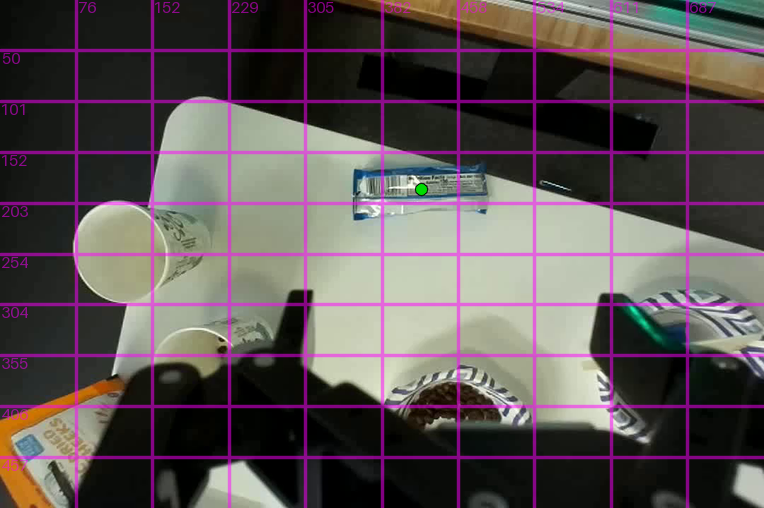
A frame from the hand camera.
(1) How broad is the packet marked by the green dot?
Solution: Around 1.7 inches, I'd say.
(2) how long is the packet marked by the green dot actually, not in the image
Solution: I'd put the packet marked by the green dot at 5.0 inches.
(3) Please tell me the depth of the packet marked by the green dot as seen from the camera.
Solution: 18.9 inches or so.
